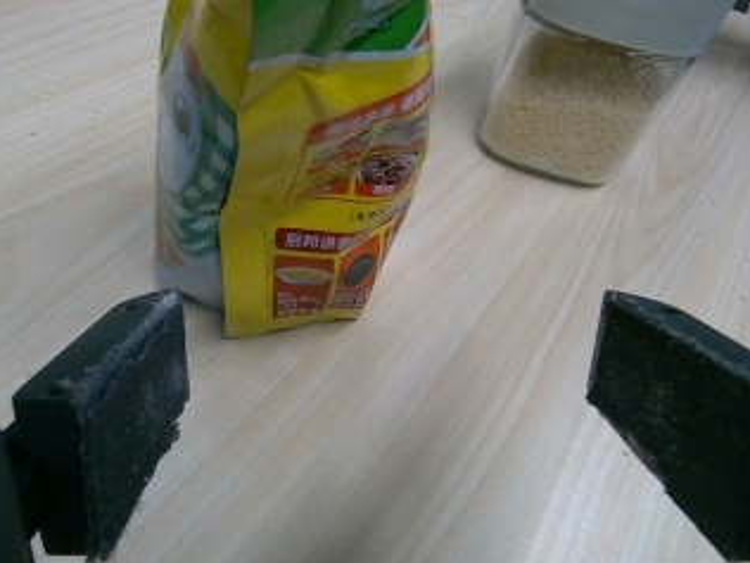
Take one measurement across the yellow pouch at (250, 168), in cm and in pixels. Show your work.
Real size ≈ 6.4 cm
Edge pixels: (160, 168), (418, 168)
Size in the image = 418 - 160 = 258 px
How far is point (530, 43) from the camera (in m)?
0.212
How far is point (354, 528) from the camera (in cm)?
13.8
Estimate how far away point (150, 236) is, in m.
0.191
